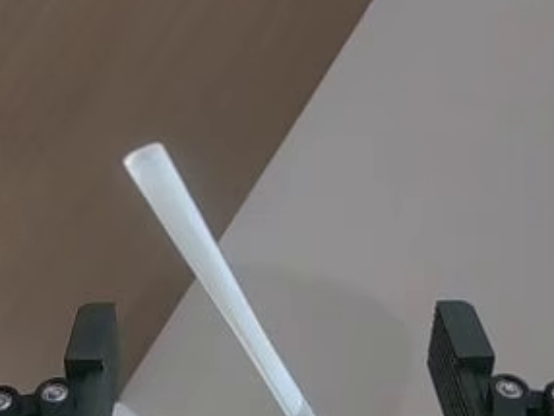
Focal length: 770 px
Work out how far the surface at (308, 49) is from the camera's viewpoint. Report lengths in mm. -> 751 millimeters
distance the surface at (124, 283) and the surface at (30, 47)
Report lengths in mm. -> 317 millimeters
Compare the surface at (398, 267) with the surface at (30, 47): which one is closer to the camera? -> the surface at (30, 47)
For this image, determine the depth of the surface at (124, 283). Report lengths in mm. -> 729 millimeters
How big is the depth gap between the surface at (146, 355) and the surface at (512, 0), in mm? -> 164 millimeters
the camera and the surface at (252, 53) less than 2000 millimeters apart? Yes or no? -> yes
Checking: how far is the surface at (512, 0) from the surface at (308, 49), in mm? -> 197 millimeters
